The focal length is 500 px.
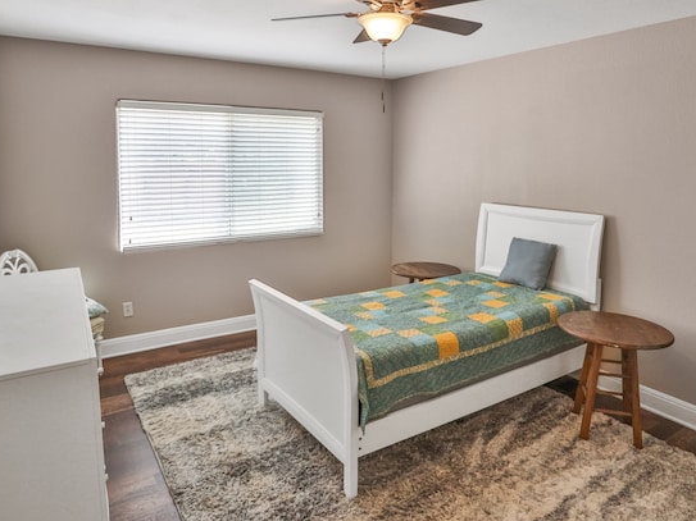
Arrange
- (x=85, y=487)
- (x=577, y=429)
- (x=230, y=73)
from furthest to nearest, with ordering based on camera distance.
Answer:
(x=230, y=73), (x=577, y=429), (x=85, y=487)

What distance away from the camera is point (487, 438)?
2826 millimetres

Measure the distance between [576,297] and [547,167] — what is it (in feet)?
3.35

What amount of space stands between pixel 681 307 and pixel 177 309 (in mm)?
3722

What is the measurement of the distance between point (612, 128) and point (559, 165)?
1.49ft

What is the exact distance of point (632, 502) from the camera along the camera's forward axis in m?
2.30

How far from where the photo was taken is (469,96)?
14.2 ft

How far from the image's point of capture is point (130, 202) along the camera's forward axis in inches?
157

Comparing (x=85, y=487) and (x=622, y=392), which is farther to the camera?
(x=622, y=392)

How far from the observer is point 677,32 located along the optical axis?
2.93 m

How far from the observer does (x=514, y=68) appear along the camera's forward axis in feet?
12.9

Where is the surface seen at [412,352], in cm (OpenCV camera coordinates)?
(32, 46, 250)

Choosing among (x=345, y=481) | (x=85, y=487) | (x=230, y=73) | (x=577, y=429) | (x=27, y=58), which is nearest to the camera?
(x=85, y=487)

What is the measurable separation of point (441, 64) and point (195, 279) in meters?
2.82

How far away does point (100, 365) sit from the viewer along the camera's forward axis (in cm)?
366

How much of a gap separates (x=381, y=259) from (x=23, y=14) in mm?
3635

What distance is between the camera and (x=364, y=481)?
8.05 ft

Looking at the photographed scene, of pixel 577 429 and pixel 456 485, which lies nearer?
pixel 456 485

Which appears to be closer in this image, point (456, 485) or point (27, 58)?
point (456, 485)

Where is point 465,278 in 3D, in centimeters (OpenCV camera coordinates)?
(96, 15, 407)

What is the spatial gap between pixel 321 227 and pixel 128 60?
2147 millimetres

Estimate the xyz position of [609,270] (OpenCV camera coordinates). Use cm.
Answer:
(179, 7, 341)

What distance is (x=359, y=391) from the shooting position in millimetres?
2293
